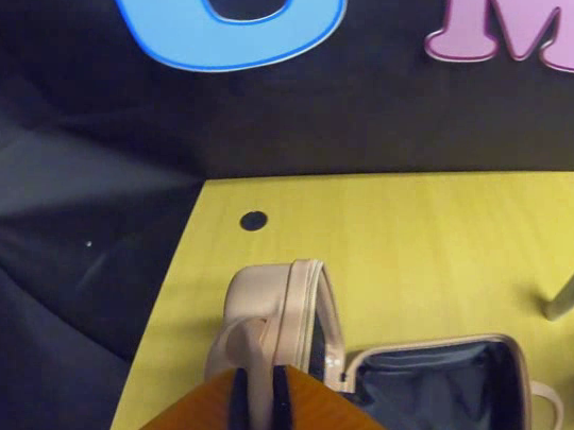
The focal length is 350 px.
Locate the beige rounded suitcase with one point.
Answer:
[434, 387]

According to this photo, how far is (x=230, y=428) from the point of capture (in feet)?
0.29

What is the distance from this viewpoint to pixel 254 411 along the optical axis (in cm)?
10.6

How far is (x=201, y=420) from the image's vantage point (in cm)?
9.3

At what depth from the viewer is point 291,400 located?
0.11 meters

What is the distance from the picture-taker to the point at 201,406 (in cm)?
10.3
